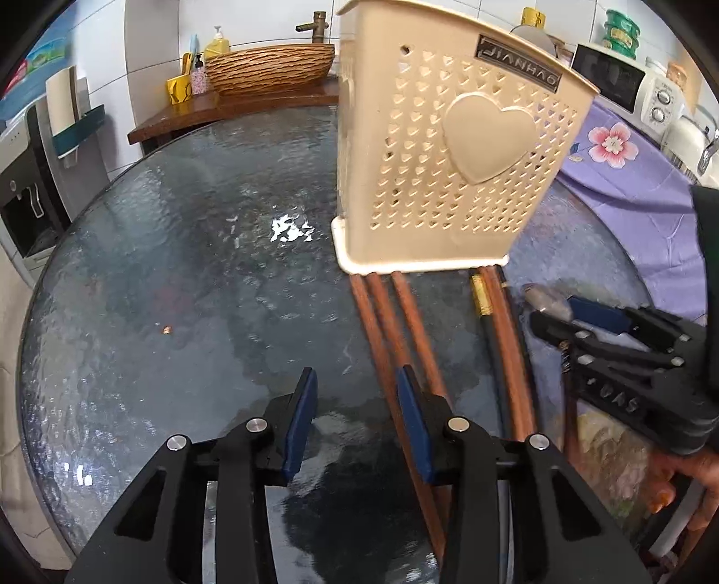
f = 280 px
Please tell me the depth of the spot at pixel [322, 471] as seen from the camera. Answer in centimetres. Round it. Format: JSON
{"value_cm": 11}
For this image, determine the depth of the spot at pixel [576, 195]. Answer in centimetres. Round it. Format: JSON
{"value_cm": 35}
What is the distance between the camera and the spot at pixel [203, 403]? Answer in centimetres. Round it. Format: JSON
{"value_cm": 12}
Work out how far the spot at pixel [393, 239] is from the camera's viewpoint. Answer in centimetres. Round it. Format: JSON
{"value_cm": 16}
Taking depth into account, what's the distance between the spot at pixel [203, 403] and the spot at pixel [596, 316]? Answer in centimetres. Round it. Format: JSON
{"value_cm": 25}
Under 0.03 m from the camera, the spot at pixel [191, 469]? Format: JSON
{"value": false}
